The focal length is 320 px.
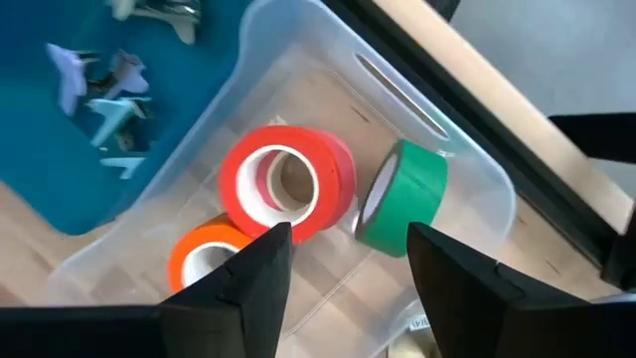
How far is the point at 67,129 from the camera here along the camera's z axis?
0.713 feet

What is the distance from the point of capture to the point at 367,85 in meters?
0.200

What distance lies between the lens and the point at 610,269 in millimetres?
185

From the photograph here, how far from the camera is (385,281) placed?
0.223 metres

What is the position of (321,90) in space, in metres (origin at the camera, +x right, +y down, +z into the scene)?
(-0.002, -0.056, 0.207)

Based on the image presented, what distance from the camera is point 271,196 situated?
0.182 meters

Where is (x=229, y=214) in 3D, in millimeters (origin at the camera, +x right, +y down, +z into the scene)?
(-50, 19, 170)

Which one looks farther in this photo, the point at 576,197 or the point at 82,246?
the point at 82,246

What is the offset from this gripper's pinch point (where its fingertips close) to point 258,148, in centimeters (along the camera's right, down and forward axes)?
(-4.4, -3.4, 5.4)

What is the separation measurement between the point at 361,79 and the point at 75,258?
25.3 centimetres

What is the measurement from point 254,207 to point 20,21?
0.173 metres

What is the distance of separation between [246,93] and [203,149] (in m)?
0.049

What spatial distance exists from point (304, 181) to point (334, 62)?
0.078 metres

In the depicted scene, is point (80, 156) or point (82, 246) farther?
point (82, 246)

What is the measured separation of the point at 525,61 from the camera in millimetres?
977

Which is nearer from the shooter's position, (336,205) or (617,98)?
(336,205)

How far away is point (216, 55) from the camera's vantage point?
0.680ft

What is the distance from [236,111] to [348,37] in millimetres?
108

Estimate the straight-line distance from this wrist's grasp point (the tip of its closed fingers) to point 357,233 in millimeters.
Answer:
74

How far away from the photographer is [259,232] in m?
0.169

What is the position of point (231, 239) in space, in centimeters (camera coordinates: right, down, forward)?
(-5.0, 3.2, 17.1)

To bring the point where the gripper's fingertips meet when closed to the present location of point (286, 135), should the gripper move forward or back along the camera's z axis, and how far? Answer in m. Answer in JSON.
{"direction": "forward", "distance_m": 0.052}

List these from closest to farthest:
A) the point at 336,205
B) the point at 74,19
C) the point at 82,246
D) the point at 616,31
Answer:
the point at 336,205, the point at 74,19, the point at 82,246, the point at 616,31

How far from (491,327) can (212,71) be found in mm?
207

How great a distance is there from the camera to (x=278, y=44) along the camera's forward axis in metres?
0.199

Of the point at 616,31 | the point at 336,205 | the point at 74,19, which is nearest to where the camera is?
the point at 336,205

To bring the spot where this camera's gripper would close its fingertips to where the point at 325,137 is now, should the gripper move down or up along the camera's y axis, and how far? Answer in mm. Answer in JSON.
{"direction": "up", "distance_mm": 41}
